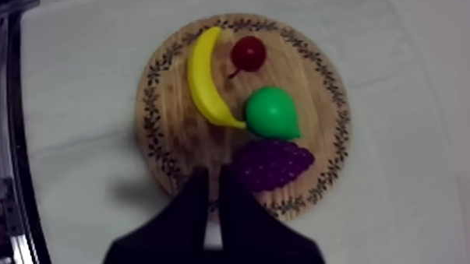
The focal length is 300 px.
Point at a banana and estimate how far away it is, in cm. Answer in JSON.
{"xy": [210, 104], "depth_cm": 37.3}
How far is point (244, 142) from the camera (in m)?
0.396
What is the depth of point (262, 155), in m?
0.348
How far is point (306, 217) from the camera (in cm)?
38.6
